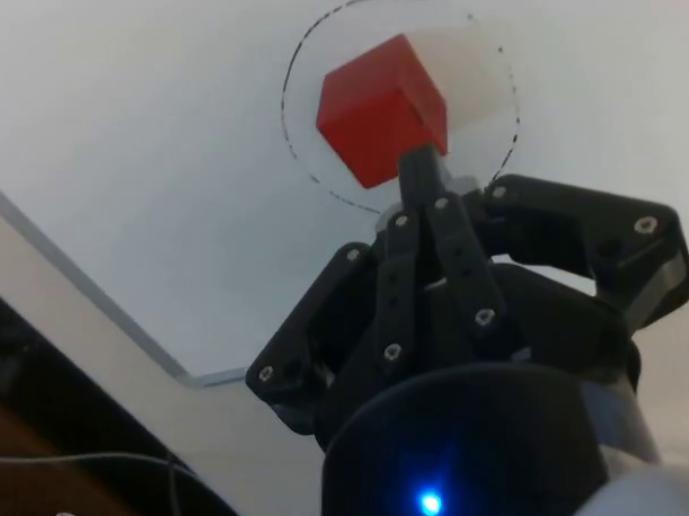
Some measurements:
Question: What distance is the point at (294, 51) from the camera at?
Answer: 0.363 metres

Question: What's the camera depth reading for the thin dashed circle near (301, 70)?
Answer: 0.370 metres

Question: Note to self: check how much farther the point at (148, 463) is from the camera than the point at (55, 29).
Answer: 0.506 metres

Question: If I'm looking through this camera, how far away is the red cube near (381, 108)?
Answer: 0.326 metres

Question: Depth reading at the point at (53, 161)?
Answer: 0.443 metres

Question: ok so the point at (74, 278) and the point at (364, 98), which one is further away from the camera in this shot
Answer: The point at (74, 278)

